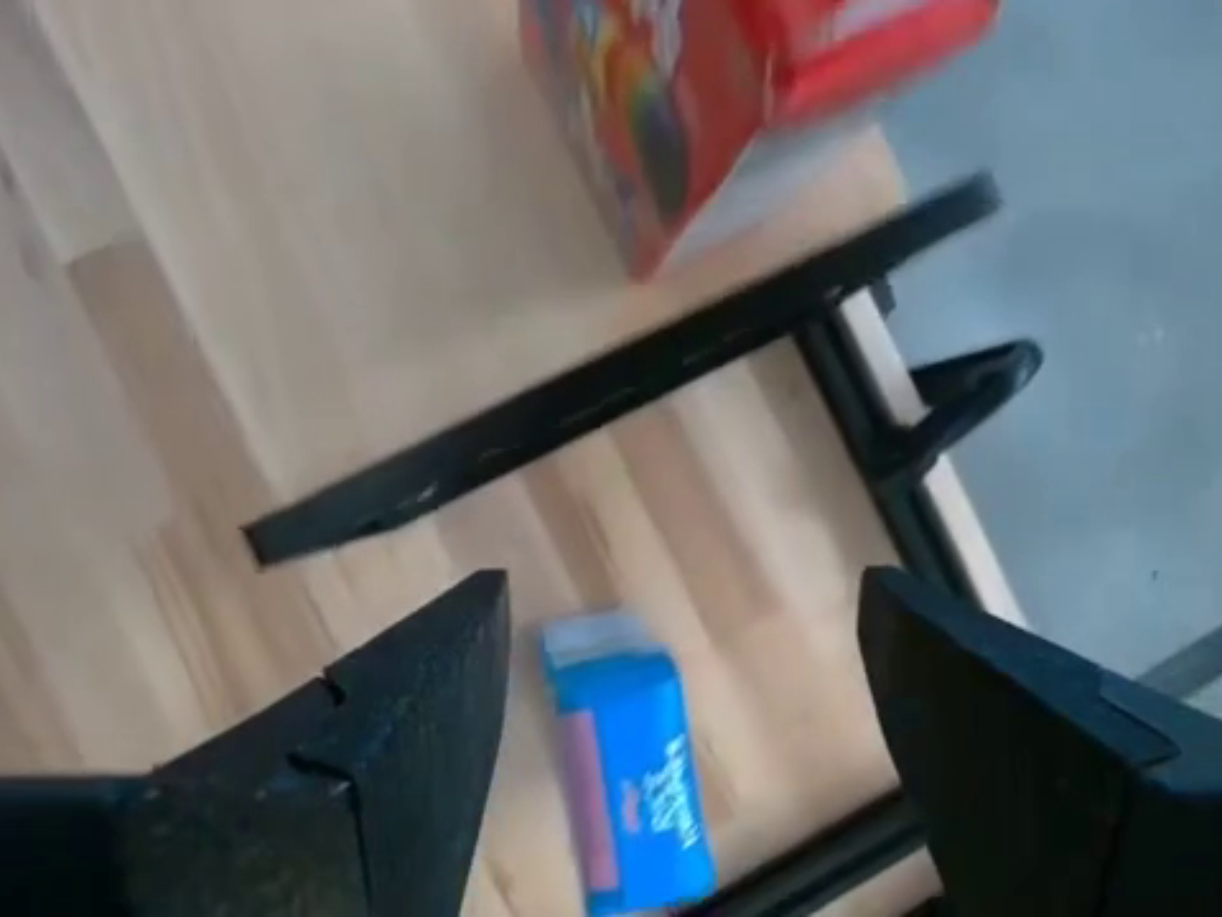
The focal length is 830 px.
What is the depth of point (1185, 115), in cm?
138.8
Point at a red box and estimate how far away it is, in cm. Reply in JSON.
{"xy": [711, 90], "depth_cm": 12.7}
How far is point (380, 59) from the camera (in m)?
0.222
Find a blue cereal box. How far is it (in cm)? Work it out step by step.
Position in the image: (609, 666)
Endpoints: (565, 772), (690, 749)
Span in pixels = sqrt((690 - 565)**2 + (772 - 749)**2) = 127 px
True span ~ 3.8 cm
Distance from the camera = focal length * true span / span in pixels = 830 * 3.8 / 127 = 24.8 cm
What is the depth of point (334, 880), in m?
0.058
